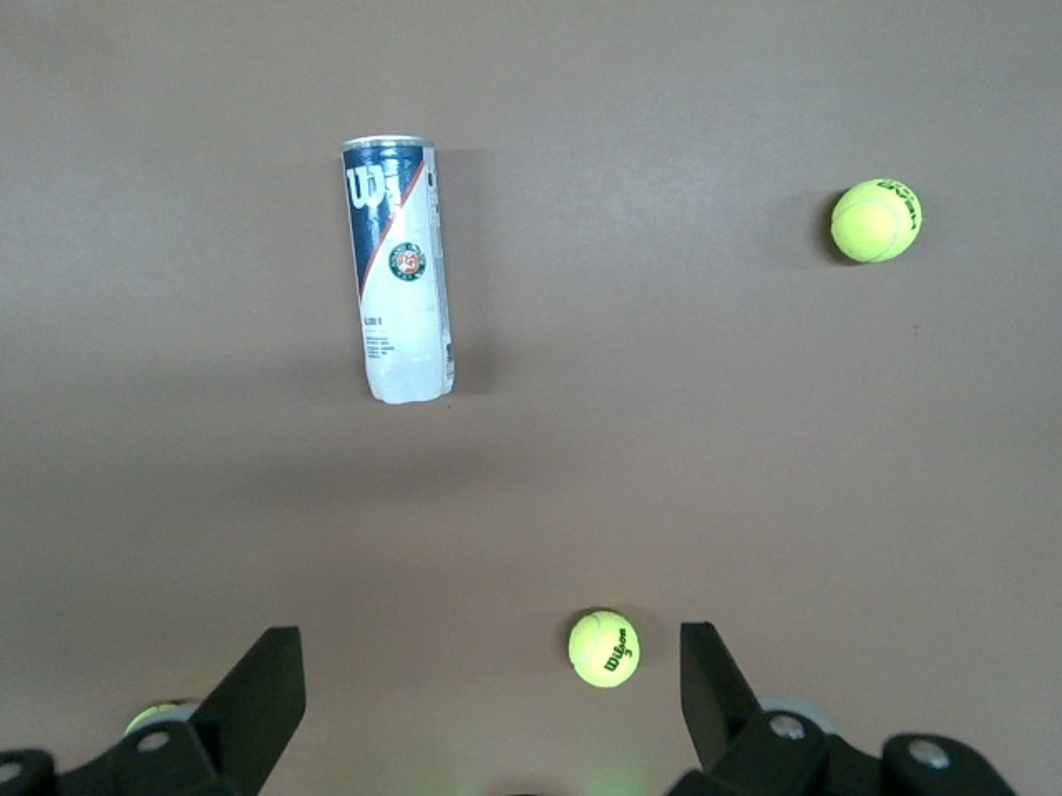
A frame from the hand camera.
Operator: Estimate how far from the lens the can is.
Robot: 19.2 inches
Operator: Quick check: width of the can?
Robot: 2.8 inches
Operator: Longest visible extent of the can?
Robot: 8.1 inches
